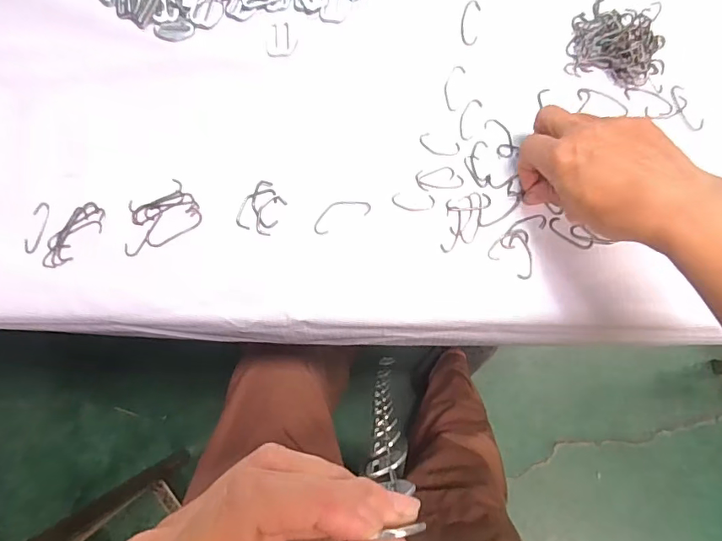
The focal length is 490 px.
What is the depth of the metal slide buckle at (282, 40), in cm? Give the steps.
Endpoints: (281, 21), (281, 57)
True span ~ 2.9 cm
Apparent span = 57 - 21 = 36 px
Depth = focal length * true span / apparent span = 490 * 2.9 / 36 = 39.5 cm
